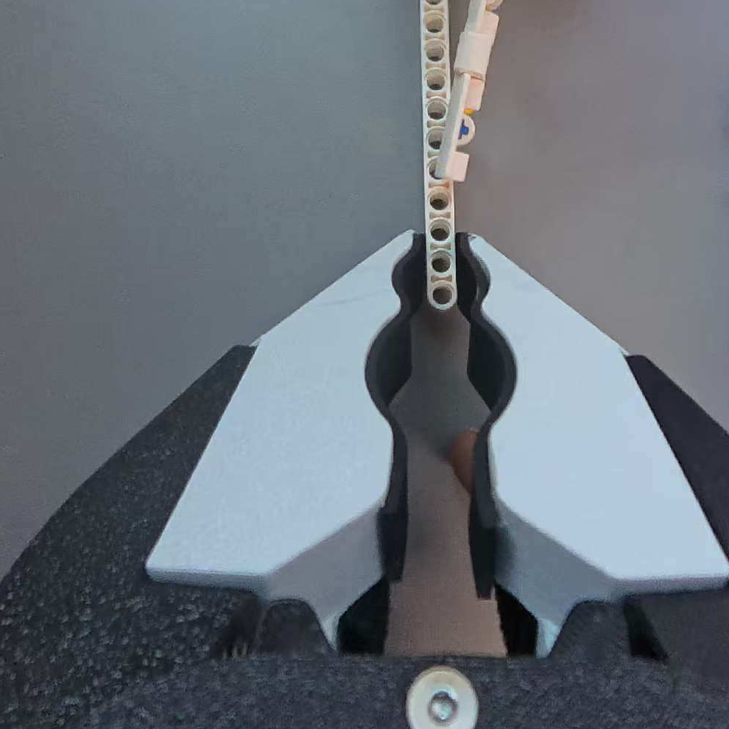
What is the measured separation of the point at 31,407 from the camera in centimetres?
16.1

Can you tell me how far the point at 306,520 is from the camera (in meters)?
0.073

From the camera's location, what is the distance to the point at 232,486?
79 mm

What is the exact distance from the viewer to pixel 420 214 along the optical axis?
15.5 cm

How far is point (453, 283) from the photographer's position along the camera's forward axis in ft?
0.442

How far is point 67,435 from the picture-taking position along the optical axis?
161mm

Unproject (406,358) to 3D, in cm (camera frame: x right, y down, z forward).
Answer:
(0.9, -0.2, 11.1)

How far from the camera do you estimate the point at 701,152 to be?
0.150 meters

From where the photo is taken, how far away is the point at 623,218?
5.96 inches

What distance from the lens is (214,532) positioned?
0.241ft
